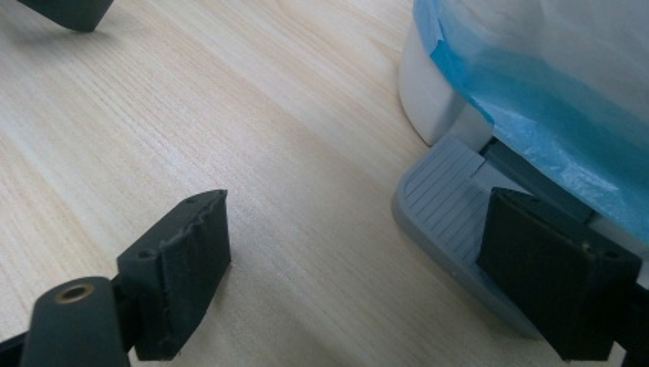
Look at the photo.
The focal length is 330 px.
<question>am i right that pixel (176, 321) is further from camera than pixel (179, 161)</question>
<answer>no</answer>
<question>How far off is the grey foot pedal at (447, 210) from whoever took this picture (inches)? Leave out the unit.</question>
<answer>4.5</answer>
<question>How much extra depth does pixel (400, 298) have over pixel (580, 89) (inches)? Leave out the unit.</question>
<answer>1.1</answer>
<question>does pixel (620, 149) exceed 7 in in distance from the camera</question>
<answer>no</answer>
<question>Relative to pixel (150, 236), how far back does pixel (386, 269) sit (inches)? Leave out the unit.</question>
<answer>1.9</answer>
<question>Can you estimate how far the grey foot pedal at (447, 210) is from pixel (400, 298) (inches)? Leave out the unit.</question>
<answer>1.3</answer>
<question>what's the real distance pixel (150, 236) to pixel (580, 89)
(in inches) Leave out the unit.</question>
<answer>4.1</answer>
